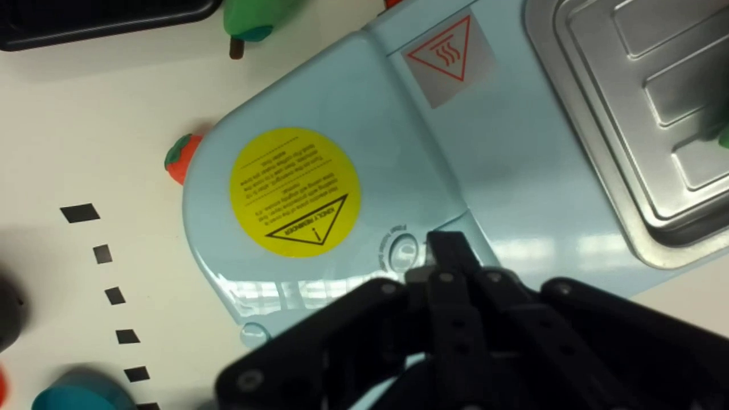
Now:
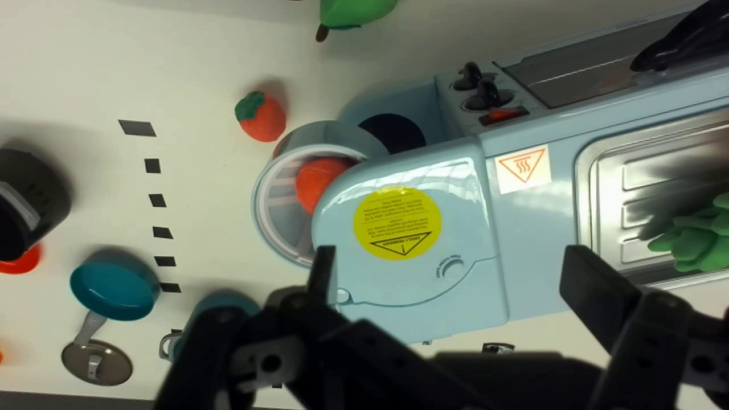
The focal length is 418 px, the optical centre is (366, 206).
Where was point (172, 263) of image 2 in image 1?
[145, 375]
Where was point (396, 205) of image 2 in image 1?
[281, 163]
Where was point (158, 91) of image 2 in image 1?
[94, 166]
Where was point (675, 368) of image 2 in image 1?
on the gripper
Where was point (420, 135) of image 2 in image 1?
hidden
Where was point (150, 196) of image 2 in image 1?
[106, 292]
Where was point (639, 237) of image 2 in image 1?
[698, 135]
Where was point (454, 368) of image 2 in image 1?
on the gripper
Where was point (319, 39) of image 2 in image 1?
[235, 55]
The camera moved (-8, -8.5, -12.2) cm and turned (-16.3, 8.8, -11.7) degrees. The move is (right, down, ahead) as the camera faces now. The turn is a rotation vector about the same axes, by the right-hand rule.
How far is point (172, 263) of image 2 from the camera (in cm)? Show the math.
Same point in image 1: (145, 375)
Lens distortion: small
Corrected for the turn = (145, 375) rotated by (16.3, -8.8, 11.7) degrees = (52, 203)
Parallax in x = 52 - 172 = -120 px
Pixels from centre = 52 - 366 = -314 px
Depth = (focal length × move right - pixels from centre × move ahead) / parallax = (418 × (-8) - (-314) × (-12.2)) / (-120) = (-3344 - 3830.8) / (-120) = -7174.8 / (-120) = 59.8 cm
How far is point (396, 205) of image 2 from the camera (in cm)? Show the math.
Same point in image 1: (281, 163)
Lens distortion: small
Corrected for the turn = (281, 163) rotated by (16.3, -8.8, 11.7) degrees = (227, 5)
Parallax in y = 5 - 205 = -200 px
Pixels from centre = 5 - 206 = -201 px
Depth = (focal length × move down - pixels from centre × move ahead) / parallax = (418 × (-8.5) - (-201) × (-12.2)) / (-200) = (-3553 - 2452.2) / (-200) = -6005.2 / (-200) = 30.0 cm
